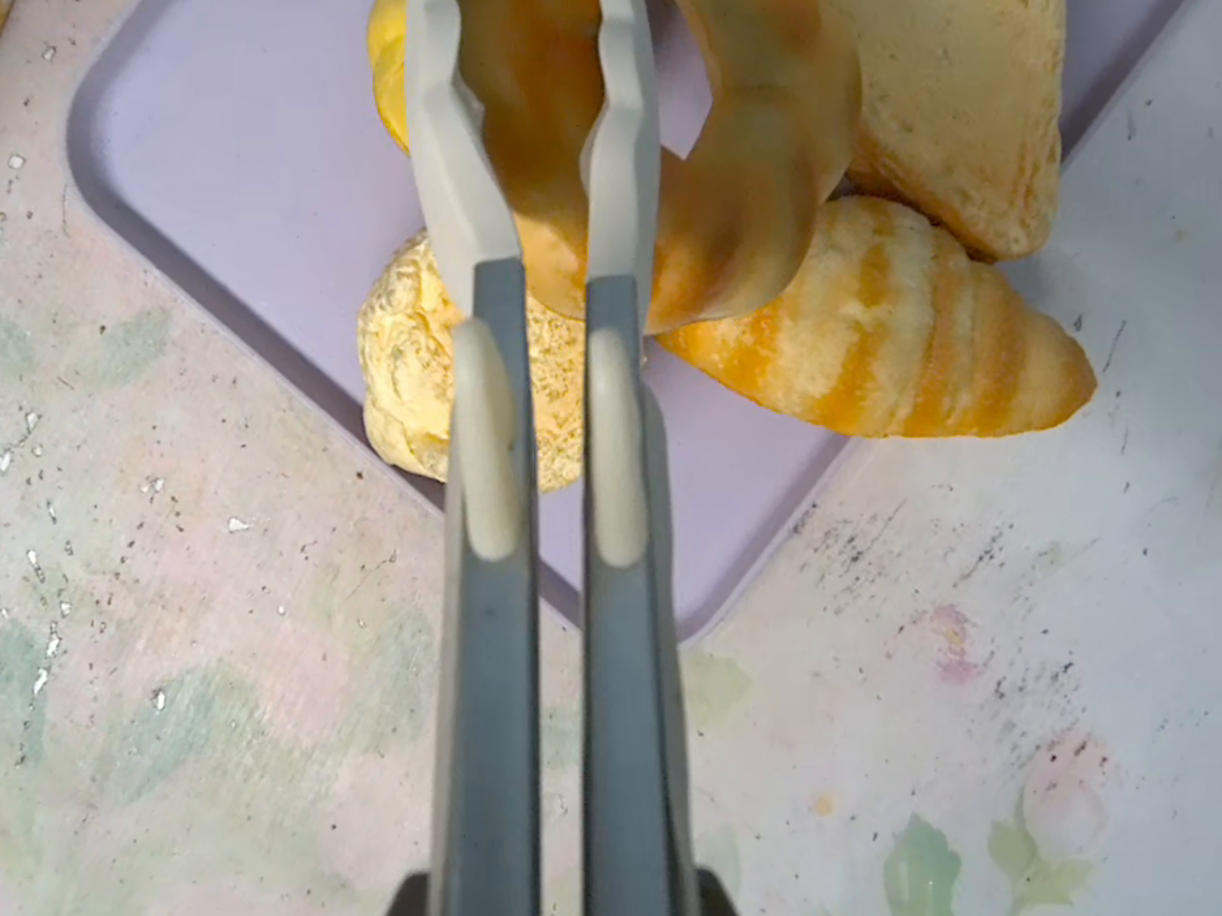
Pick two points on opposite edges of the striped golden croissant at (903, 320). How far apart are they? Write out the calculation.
Real size ~ 6.3 cm
Opposite edges: (834, 430), (955, 240)
Size in the image = sqrt((955 - 834)**2 + (430 - 240)**2) = 225 px
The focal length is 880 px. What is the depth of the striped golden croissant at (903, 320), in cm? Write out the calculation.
Depth = focal length * real size / size in the image = 880 * 6.3 / 225 = 24.6 cm
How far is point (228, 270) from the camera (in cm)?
29.9
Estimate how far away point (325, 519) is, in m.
0.305
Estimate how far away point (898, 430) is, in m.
0.267
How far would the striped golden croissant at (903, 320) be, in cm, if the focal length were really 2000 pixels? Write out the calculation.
Depth = focal length * real size / size in the image = 2000 * 6.3 / 225 = 56.0 cm
